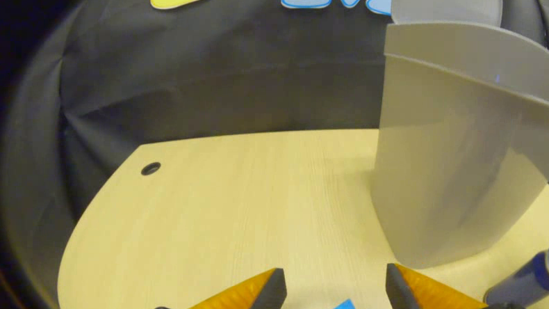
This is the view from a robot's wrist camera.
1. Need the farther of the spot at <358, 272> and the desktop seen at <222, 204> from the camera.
desktop seen at <222, 204>
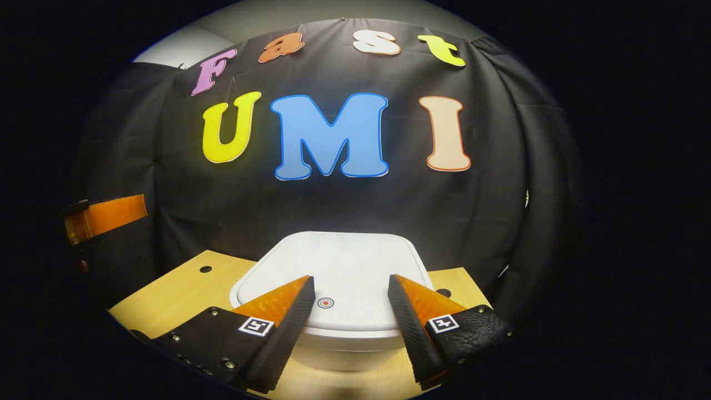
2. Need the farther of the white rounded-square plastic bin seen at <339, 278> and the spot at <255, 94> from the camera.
spot at <255, 94>
